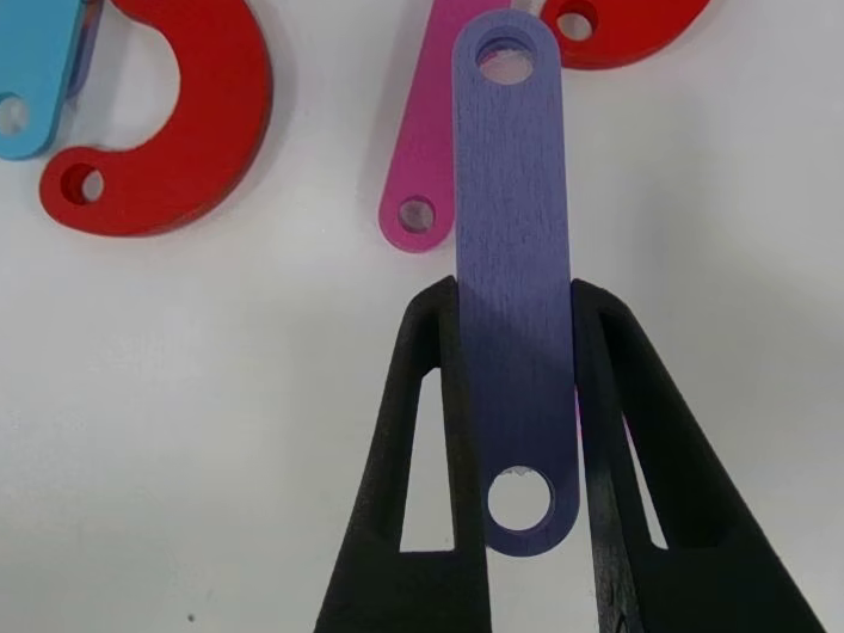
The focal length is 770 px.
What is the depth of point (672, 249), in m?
0.190
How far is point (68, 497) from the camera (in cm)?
18.0
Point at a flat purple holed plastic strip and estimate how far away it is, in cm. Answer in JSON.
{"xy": [511, 274], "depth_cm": 11.7}
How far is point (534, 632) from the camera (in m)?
0.187
